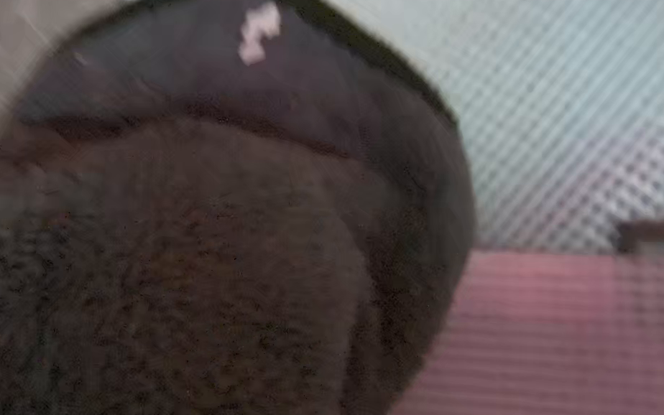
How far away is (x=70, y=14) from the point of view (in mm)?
137

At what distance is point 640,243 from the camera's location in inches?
4.65

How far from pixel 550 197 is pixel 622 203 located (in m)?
0.01

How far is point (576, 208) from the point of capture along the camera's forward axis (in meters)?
0.12

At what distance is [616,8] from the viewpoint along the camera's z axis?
0.433 ft

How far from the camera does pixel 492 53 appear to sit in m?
0.13

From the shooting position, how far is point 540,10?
0.432 feet

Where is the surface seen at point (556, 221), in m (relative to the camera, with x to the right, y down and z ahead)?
(0.044, 0.003, 0.118)

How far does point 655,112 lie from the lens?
0.411 ft

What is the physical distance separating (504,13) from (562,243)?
0.05 meters

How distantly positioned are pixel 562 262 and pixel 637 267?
0.043 ft

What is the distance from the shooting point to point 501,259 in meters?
0.12

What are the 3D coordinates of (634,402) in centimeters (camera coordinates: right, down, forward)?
(5.5, 3.6, 11.1)

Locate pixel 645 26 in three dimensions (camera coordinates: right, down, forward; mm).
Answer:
(63, -35, 131)

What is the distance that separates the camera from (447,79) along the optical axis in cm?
12.6
